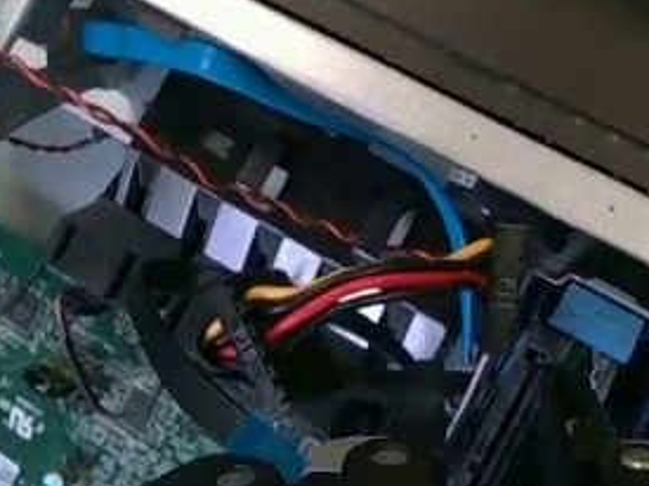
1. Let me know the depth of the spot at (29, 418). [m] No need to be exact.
0.37
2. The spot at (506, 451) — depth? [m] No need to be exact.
0.19
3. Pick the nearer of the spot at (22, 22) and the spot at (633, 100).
spot at (633, 100)
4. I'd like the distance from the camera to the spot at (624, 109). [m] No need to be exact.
0.16
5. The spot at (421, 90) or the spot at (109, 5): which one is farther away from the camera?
spot at (109, 5)
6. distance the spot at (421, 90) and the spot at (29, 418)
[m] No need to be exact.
0.25
